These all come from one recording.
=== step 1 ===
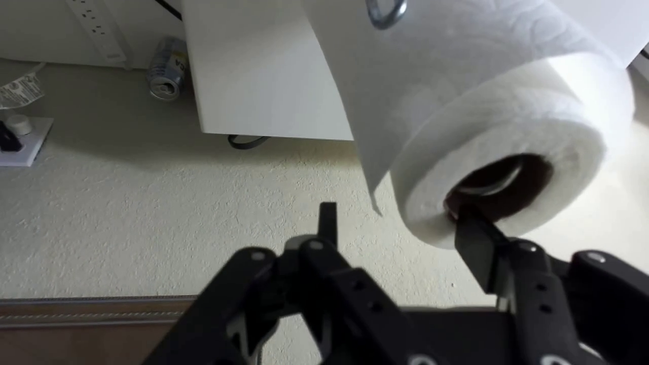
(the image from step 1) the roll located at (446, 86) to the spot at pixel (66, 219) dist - 59.4 cm
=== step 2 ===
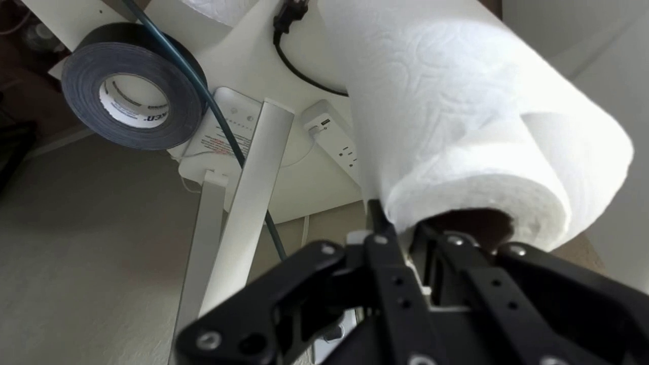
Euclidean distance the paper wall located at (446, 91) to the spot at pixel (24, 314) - 103.0 cm
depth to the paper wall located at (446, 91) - 12.7 cm
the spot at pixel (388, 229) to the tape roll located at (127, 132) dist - 44.6 cm
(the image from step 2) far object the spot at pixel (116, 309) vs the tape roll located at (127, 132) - The spot at pixel (116, 309)
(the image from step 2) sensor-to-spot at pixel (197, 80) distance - 40.7 cm
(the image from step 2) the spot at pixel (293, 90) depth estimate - 50.0 cm
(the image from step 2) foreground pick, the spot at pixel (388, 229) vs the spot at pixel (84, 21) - The spot at pixel (388, 229)
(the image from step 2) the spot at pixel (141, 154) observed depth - 105.5 cm
